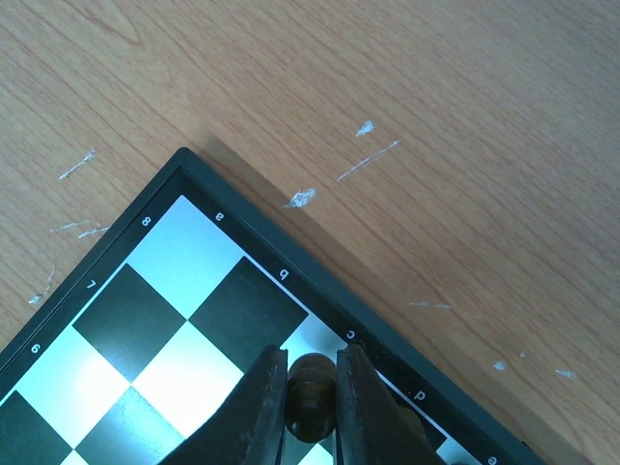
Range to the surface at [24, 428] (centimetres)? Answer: Approximately 13.9 centimetres.
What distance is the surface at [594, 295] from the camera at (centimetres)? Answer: Approximately 14.4 centimetres.
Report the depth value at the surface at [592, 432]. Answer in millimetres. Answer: Approximately 141 millimetres.
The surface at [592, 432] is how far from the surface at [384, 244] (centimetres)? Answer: Approximately 10.4 centimetres.
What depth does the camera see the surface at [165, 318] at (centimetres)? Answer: Approximately 13.8 centimetres.
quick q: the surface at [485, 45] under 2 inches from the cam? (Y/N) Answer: N.
